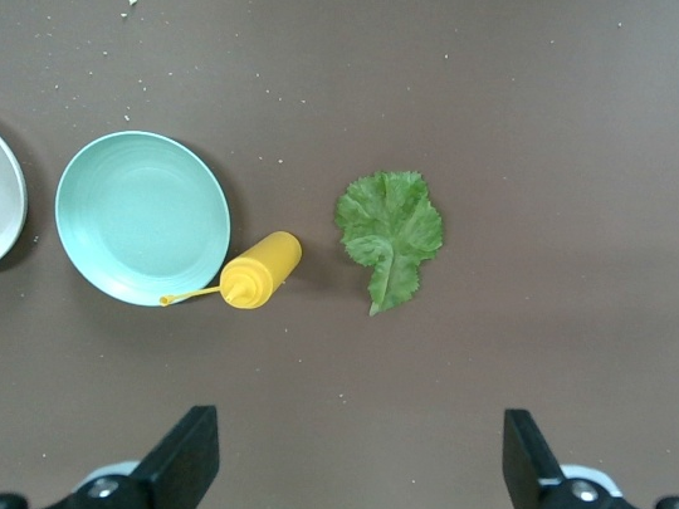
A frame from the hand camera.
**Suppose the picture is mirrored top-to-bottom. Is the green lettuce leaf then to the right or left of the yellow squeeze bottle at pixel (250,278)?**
Right.

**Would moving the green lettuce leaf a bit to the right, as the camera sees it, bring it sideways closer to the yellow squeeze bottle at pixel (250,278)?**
No.

